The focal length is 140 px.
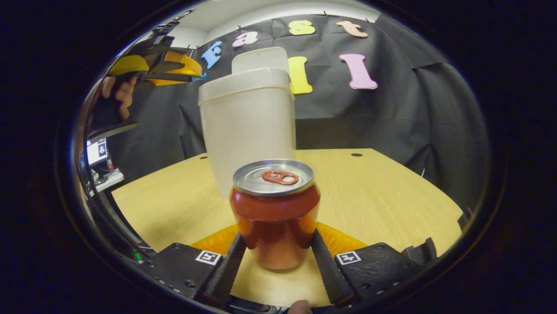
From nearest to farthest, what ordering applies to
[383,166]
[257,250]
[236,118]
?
[257,250]
[236,118]
[383,166]

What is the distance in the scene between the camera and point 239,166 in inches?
10.79

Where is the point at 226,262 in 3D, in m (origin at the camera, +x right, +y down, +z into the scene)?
(-0.036, 0.076, 0.064)

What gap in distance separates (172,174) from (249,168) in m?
0.637

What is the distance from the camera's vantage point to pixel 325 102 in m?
0.643

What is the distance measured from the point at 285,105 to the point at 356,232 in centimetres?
27.6

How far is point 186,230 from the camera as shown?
18.4 cm

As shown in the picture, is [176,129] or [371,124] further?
[176,129]

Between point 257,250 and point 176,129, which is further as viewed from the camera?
point 176,129

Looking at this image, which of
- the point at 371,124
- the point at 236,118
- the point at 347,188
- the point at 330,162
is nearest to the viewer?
the point at 236,118

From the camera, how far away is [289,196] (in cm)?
7.8

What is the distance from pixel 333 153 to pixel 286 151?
1.450 ft

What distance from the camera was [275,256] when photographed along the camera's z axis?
92mm

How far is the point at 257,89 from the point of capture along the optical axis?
0.213 meters

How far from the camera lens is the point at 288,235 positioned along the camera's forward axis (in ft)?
0.266

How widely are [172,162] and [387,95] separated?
161.2 cm

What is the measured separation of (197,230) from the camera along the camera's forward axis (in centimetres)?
19.2

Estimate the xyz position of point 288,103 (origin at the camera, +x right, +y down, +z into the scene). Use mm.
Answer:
(16, -127, 243)

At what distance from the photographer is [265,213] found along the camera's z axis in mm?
75

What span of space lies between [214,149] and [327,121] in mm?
601

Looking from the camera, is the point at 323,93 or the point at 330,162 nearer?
the point at 330,162

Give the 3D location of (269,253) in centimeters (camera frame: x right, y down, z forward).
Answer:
(-0.9, 8.5, 9.1)
